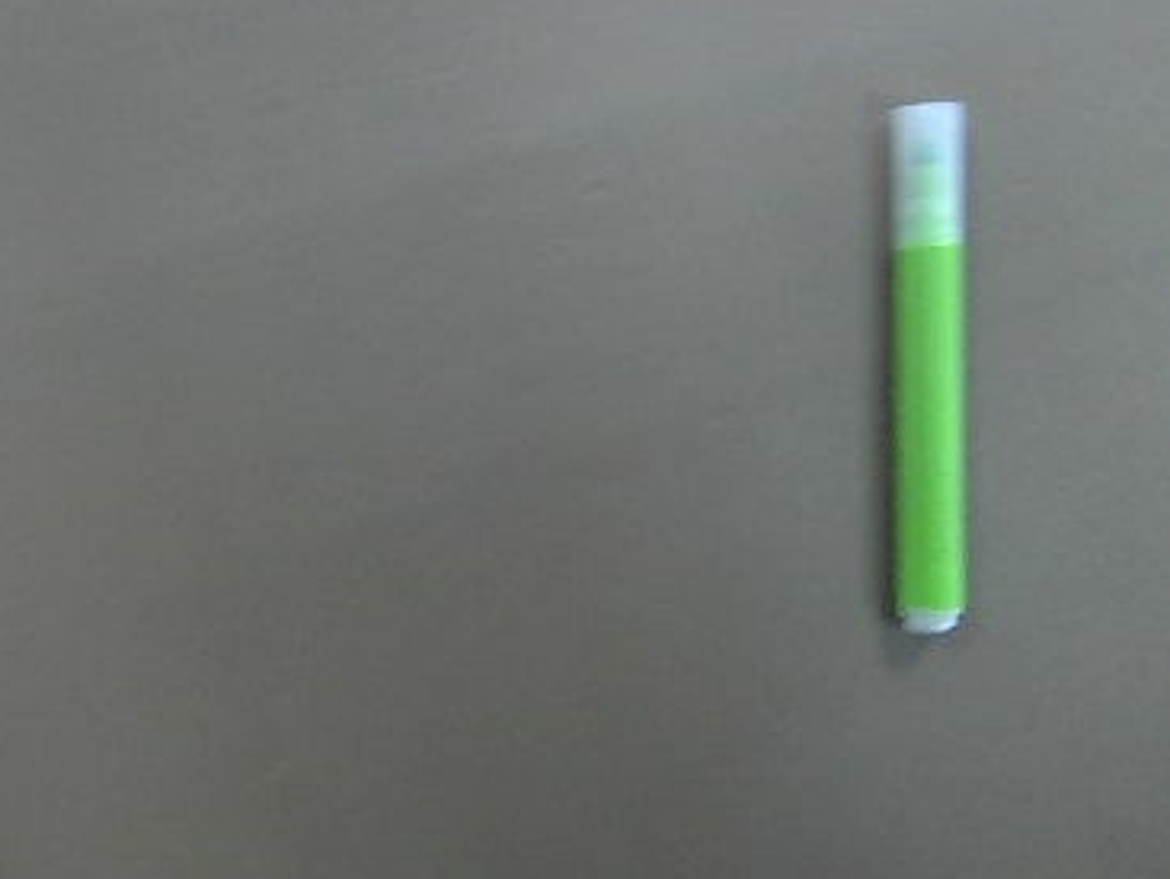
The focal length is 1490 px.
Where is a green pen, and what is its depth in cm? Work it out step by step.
Pixel: (935, 372)
Edge pixels: (927, 103), (927, 634)
Apparent size = 634 - 103 = 531 px
Real size: about 13.7 cm
Distance from the camera = focal length * real size / apparent size = 1490 * 13.7 / 531 = 38.4 cm
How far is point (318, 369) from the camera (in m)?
0.353
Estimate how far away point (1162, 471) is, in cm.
40.5
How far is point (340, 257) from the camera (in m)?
0.353
